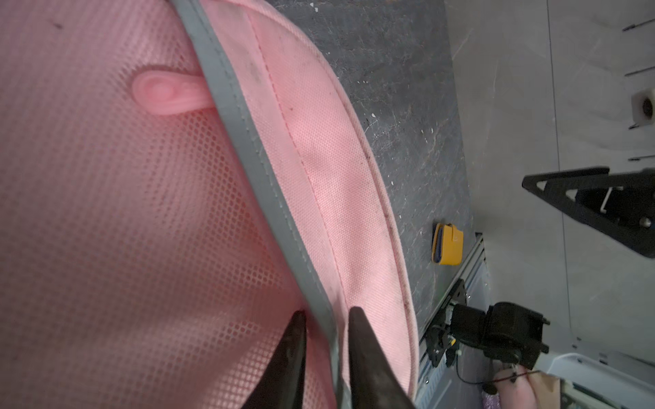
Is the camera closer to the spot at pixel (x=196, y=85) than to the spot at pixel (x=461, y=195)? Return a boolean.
true
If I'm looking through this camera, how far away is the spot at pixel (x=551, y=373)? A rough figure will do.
354 mm
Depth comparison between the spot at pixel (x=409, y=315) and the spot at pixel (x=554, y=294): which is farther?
the spot at pixel (x=554, y=294)
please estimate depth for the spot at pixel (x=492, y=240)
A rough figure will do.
683 mm
